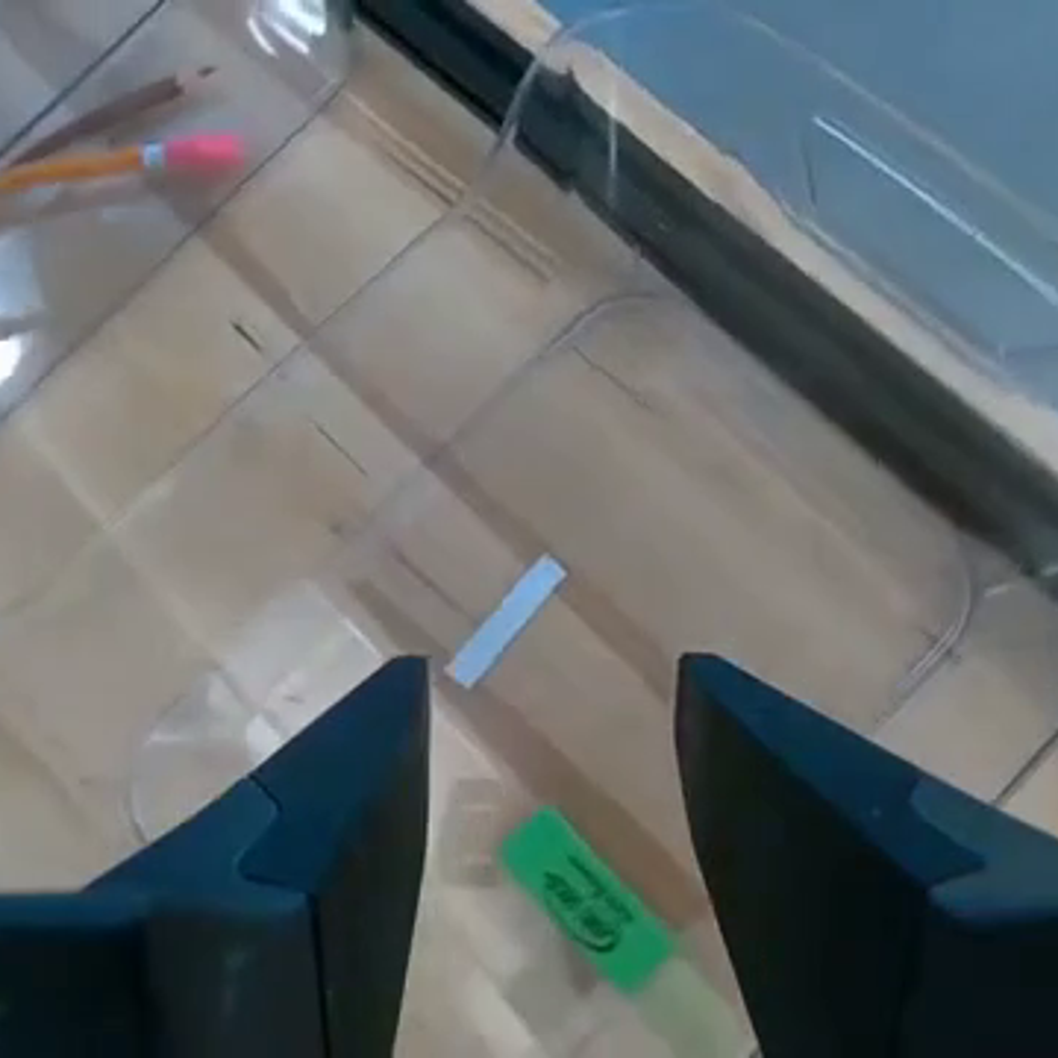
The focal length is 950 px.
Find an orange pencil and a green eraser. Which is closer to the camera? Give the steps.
Orange pencil: at (198, 151), depth ≈ 32.9 cm
Green eraser: at (603, 915), depth ≈ 25.2 cm
Depths: 25.2 < 32.9
Answer: green eraser
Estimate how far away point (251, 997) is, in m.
0.04
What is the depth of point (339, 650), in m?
0.28
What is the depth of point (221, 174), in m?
0.33
